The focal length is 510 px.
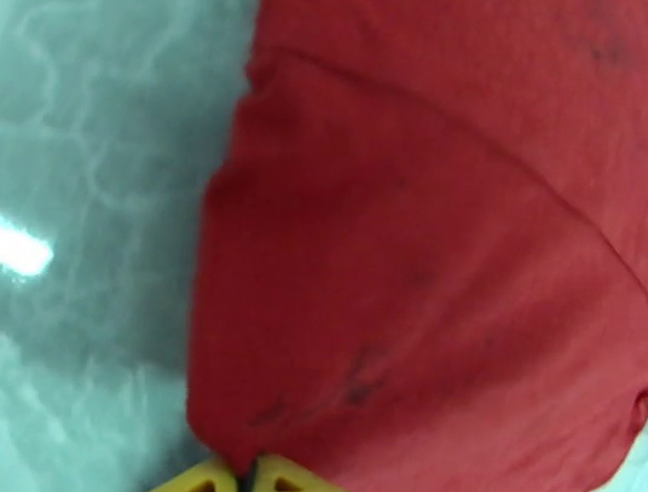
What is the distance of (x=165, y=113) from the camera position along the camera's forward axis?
0.09 m

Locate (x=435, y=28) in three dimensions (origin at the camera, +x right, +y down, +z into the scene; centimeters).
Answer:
(2.4, -4.4, 9.6)

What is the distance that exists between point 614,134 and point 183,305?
0.397 feet

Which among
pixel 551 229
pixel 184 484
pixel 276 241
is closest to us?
pixel 184 484

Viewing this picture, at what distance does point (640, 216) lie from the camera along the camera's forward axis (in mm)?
135

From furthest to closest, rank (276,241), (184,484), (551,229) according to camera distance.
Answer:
(551,229)
(276,241)
(184,484)

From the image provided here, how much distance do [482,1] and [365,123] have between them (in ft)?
0.13

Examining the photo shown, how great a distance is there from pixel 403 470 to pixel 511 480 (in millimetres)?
55

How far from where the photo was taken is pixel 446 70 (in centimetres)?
10.0

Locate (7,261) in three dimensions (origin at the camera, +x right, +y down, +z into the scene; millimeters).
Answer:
(-63, 4, 88)

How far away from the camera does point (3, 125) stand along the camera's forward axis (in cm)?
7.9

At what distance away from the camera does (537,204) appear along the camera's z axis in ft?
0.39

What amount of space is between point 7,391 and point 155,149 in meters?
0.07

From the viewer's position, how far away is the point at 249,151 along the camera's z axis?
3.65 inches

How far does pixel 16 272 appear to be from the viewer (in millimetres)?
89

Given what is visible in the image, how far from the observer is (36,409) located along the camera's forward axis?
10.0 cm

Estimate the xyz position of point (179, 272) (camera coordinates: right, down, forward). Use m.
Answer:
(-0.029, 0.005, 0.099)

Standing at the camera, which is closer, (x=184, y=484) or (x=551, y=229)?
(x=184, y=484)

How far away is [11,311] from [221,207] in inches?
1.99

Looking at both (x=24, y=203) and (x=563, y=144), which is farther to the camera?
(x=563, y=144)

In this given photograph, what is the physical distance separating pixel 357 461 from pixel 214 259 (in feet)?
0.22

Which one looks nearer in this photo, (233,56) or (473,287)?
(233,56)

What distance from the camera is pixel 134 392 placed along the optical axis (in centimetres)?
10.6
